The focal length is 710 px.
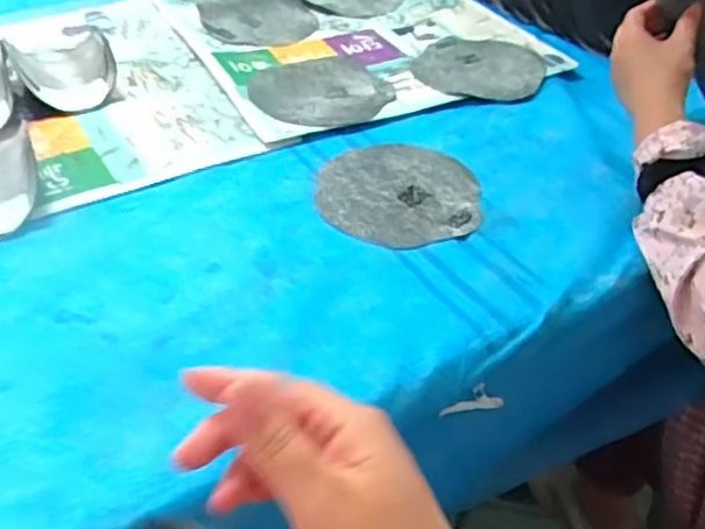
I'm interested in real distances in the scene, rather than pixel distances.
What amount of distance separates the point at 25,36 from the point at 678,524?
2.942 ft

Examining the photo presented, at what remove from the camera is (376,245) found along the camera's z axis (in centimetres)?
58.0

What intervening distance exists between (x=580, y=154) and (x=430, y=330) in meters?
0.278

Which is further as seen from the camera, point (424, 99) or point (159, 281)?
point (424, 99)

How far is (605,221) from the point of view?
603 millimetres

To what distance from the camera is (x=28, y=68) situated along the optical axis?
28.11 inches

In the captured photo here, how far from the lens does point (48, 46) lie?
31.97 inches

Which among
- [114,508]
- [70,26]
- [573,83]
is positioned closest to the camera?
[114,508]

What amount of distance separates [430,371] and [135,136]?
0.387m

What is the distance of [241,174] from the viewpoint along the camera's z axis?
645 millimetres

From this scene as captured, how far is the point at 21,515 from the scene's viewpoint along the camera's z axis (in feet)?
1.295

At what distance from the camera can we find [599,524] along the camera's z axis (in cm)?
97.0

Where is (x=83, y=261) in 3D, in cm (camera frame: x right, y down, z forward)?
(-20.8, -0.2, 55.0)

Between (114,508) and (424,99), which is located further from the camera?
(424,99)

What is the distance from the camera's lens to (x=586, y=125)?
0.717 m

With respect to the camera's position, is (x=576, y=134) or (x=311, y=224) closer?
(x=311, y=224)

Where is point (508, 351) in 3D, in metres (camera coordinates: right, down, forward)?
(0.112, 0.062, 0.510)

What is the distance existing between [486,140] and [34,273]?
42.9 cm

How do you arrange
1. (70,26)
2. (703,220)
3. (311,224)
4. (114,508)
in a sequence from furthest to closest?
1. (70,26)
2. (311,224)
3. (703,220)
4. (114,508)

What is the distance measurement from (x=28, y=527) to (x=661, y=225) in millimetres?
483

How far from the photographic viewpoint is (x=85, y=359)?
482mm

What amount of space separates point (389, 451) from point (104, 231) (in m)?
0.377

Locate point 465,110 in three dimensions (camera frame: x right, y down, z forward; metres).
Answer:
(0.117, -0.160, 0.738)
